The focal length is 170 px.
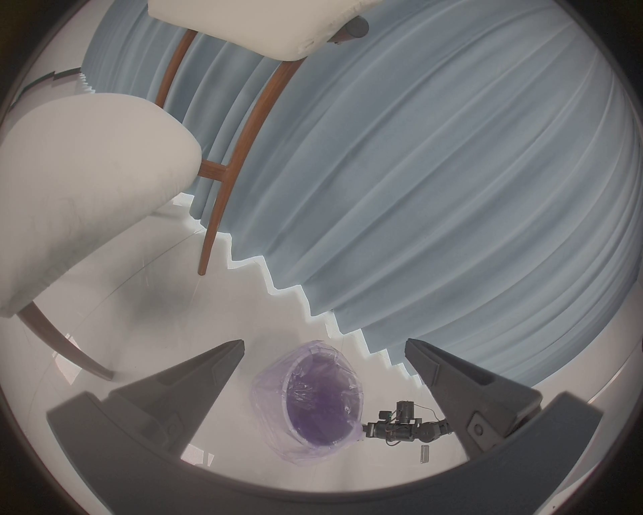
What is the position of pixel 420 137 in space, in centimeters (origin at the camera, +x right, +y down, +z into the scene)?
(23.1, -28.3, 31.9)

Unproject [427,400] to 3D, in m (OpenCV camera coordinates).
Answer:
(0.725, 0.975, 0.855)

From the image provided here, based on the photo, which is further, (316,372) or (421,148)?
(316,372)

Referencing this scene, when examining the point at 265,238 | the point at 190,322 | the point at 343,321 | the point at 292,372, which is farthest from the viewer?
the point at 343,321

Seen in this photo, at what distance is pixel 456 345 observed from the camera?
70.7cm

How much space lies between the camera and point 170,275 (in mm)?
443

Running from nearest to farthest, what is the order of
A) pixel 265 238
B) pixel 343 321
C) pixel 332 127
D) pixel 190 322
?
pixel 332 127
pixel 190 322
pixel 265 238
pixel 343 321

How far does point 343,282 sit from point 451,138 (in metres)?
0.554

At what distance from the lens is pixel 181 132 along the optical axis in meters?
0.200

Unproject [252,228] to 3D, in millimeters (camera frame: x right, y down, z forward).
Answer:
(-221, -96, 529)

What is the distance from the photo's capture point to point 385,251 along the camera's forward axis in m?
0.512

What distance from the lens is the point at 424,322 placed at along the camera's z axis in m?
0.621

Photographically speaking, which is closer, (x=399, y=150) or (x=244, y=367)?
(x=399, y=150)

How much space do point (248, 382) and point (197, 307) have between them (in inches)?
10.78

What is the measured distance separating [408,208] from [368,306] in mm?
389

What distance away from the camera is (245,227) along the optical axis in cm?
54.2

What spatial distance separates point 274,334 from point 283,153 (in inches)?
23.26

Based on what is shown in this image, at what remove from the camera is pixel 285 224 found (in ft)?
2.025

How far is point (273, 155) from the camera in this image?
47.7cm

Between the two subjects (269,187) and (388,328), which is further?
(388,328)

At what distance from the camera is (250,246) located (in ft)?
2.002

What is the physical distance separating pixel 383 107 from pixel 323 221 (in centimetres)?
36.6

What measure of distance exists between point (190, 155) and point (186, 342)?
462 mm
